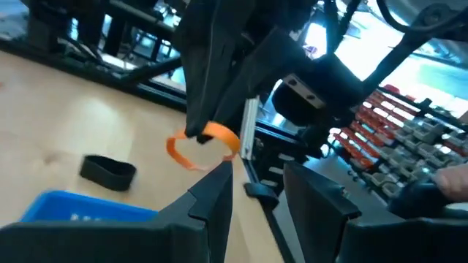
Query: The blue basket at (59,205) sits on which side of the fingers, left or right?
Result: Left, I think.
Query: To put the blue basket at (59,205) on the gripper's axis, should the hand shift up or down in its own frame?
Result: It's down in the gripper's frame.
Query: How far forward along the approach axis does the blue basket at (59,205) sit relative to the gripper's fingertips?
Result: Roughly 2.7cm.
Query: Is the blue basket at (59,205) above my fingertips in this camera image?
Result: No.
